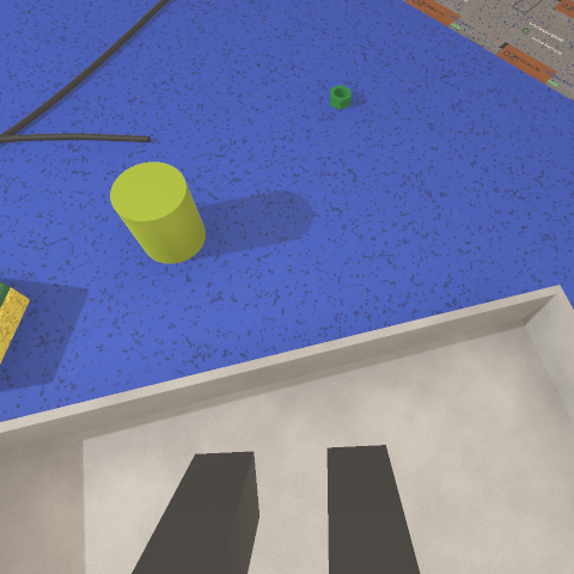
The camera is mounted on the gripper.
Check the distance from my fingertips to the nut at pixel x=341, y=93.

30.7 cm, roughly.

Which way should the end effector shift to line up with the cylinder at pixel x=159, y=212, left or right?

It's left for the cylinder at pixel x=159, y=212.

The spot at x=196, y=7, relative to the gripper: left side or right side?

My answer: left.

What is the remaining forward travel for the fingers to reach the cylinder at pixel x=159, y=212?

13.9 cm from the fingertips.

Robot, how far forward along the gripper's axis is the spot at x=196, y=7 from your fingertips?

Something like 32.7 cm.

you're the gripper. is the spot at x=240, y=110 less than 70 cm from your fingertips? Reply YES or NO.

YES

